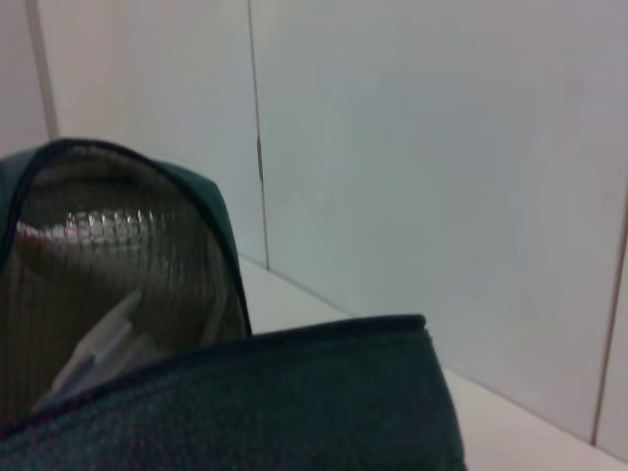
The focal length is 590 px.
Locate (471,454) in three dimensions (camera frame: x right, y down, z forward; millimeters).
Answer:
(90, 130, 358)

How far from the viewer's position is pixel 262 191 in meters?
0.56

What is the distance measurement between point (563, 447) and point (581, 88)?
0.21 m

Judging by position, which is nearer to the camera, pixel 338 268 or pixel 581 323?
pixel 581 323

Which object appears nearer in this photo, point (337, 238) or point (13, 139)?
point (337, 238)

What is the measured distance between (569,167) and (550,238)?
0.04 m

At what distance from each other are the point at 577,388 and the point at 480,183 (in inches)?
5.22

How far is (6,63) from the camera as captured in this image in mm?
1181

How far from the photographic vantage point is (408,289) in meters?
0.44

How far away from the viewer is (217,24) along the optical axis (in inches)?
20.93

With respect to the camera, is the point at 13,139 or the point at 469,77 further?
the point at 13,139

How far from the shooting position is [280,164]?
0.52 m

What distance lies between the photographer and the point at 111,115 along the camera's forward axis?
2.762ft

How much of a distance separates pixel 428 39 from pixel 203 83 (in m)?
0.30

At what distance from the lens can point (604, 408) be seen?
1.124 feet

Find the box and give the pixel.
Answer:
(97, 344)

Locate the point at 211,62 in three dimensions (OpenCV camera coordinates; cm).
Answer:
(-10.2, -16.4, 56.1)

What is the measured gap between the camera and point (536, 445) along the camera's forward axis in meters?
0.36
